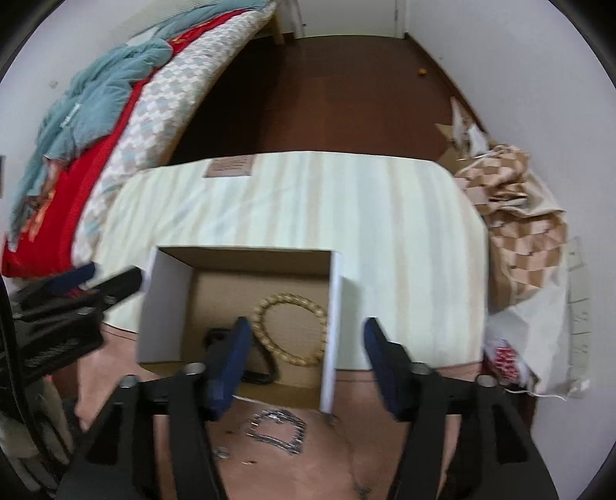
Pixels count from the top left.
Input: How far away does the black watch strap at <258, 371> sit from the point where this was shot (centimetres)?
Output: The camera is 21.8 cm from the black watch strap at <258, 371>.
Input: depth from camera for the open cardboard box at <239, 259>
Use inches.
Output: Looks like 8.4 in.
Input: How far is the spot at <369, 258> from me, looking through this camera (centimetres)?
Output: Roughly 24.0 cm from the viewpoint.
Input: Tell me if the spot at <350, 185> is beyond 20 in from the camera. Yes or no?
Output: No.
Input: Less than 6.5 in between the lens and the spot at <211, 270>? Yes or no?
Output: No.
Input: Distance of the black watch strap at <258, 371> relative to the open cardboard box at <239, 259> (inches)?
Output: approx 4.5 in
